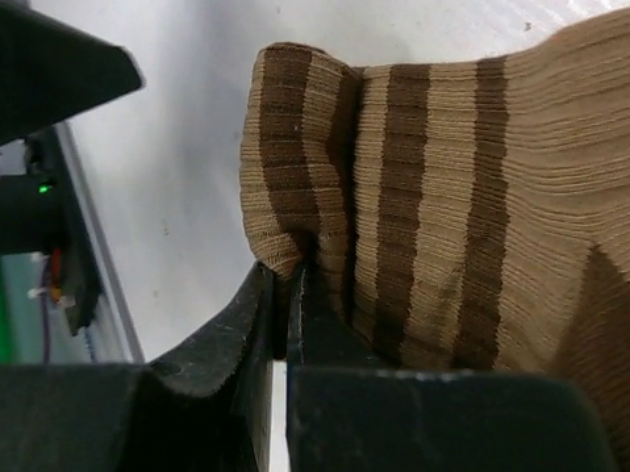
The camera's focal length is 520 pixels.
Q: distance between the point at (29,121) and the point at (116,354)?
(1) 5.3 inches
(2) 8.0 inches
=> 2
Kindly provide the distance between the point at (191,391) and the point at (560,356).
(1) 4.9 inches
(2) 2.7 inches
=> 2
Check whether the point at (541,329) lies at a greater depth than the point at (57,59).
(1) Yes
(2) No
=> 2
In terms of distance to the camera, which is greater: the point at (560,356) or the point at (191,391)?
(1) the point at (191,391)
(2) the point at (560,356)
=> 2
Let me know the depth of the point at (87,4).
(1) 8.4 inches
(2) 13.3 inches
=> 2
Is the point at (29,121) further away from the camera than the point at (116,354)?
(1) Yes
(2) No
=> 2
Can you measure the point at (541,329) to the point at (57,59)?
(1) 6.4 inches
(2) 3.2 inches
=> 1
